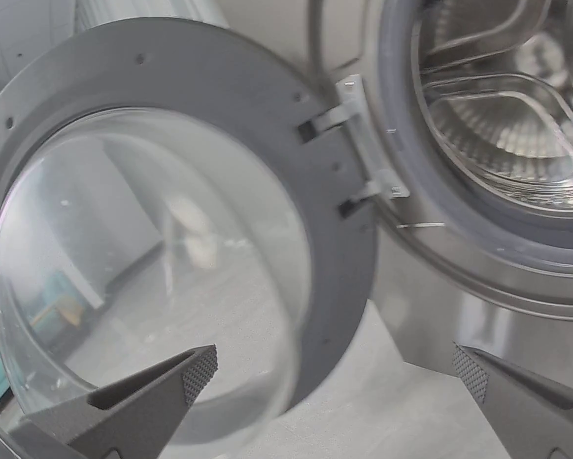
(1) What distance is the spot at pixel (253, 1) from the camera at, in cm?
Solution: 21.4 centimeters
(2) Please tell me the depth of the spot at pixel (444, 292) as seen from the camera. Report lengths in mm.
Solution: 274 millimeters
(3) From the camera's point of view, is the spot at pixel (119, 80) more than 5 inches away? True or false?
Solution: true
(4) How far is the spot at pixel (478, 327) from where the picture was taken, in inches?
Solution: 10.4 inches
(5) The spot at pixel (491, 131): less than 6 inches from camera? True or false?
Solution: false
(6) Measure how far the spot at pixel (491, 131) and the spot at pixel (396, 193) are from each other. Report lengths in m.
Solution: 0.290 meters
